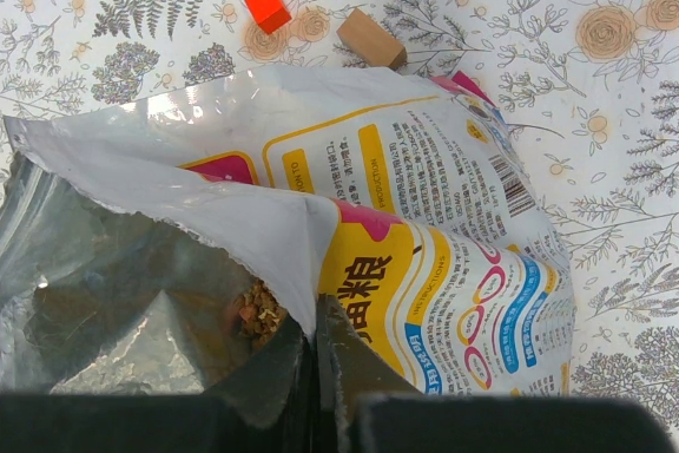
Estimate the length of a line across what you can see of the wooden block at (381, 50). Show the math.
Physical size ≈ 5.4 cm
Opposite edges: (345, 21), (401, 66)
Apparent size = sqrt((401 - 345)^2 + (66 - 21)^2) = 72 px
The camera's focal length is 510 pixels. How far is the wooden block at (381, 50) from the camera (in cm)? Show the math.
Depth = focal length * physical size / apparent size = 510 * 5.4 / 72 = 38.2 cm
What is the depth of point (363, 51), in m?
0.386
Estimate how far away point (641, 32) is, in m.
0.361
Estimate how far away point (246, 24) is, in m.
0.435
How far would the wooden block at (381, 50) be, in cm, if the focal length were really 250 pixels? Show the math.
Depth = focal length * physical size / apparent size = 250 * 5.4 / 72 = 18.8 cm
